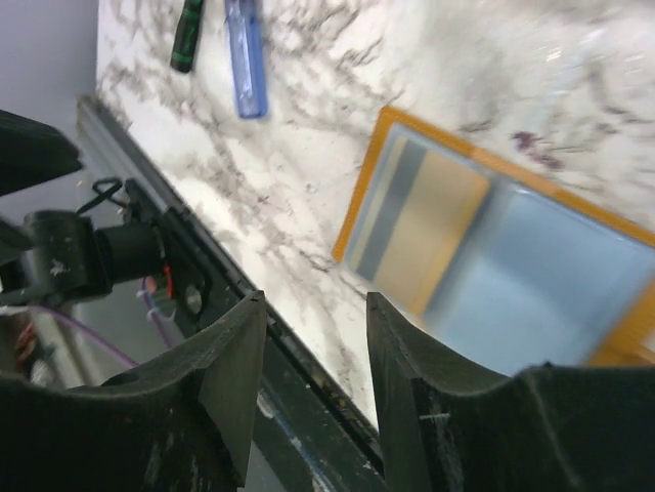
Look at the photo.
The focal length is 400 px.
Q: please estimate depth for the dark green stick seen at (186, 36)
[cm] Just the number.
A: 33.1
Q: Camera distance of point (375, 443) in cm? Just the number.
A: 28.9
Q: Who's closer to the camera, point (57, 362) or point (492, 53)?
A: point (492, 53)
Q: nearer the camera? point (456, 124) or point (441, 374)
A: point (441, 374)
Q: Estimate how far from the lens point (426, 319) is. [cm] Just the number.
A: 22.0
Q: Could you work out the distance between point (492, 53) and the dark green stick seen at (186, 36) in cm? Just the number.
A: 26.1
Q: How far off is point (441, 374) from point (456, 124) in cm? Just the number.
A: 15.7
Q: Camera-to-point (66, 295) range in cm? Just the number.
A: 36.3
